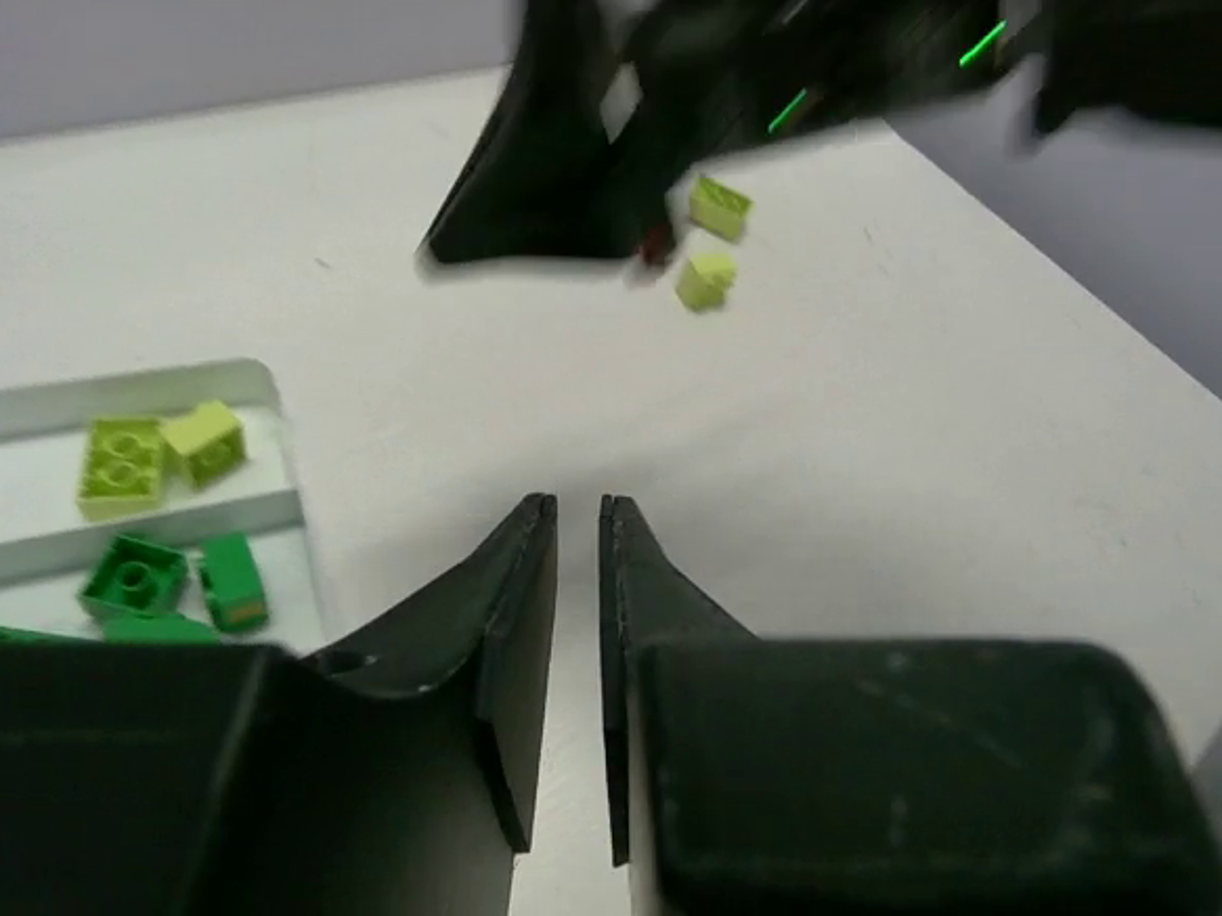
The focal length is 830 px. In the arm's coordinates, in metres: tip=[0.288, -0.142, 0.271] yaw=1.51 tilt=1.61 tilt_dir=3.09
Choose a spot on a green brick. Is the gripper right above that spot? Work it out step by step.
Green brick: pixel (122, 485)
Going straight down, the gripper lands at: (447, 863)
Gap right in the picture: about -0.171 m
Gap up in the picture: about 0.140 m
Picture right, in the arm's axes = (cos(yaw), sin(yaw)) = (cos(1.51), sin(1.51)) = (0.061, 0.998)
Picture up, in the arm's axes = (-sin(yaw), cos(yaw)) = (-0.998, 0.061)
Move = gap right * picture right + gap up * picture up = -0.171 * (0.061, 0.998) + 0.140 * (-0.998, 0.061) = (-0.150, -0.162) m
Goal = tip + move = (0.288, -0.142) + (-0.150, -0.162) = (0.138, -0.304) m
Distance to move = sqrt((-0.150)^2 + (-0.162)^2) = 0.221 m
Lined up (within 0.02 m)? 0.221 >= 0.02, so no
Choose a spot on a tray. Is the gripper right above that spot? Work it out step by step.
Tray: pixel (24, 543)
Going straight down, the gripper lands at: (447, 863)
Gap right in the picture: about -0.199 m
Gap up in the picture: about 0.105 m
Picture right, in the arm's axes = (cos(yaw), sin(yaw)) = (cos(1.51), sin(1.51)) = (0.061, 0.998)
Picture up, in the arm's axes = (-sin(yaw), cos(yaw)) = (-0.998, 0.061)
Move = gap right * picture right + gap up * picture up = -0.199 * (0.061, 0.998) + 0.105 * (-0.998, 0.061) = (-0.117, -0.192) m
Goal = tip + move = (0.288, -0.142) + (-0.117, -0.192) = (0.171, -0.334) m
Distance to move = sqrt((-0.117)^2 + (-0.192)^2) = 0.225 m
Lined up (within 0.02 m)? 0.225 >= 0.02, so no
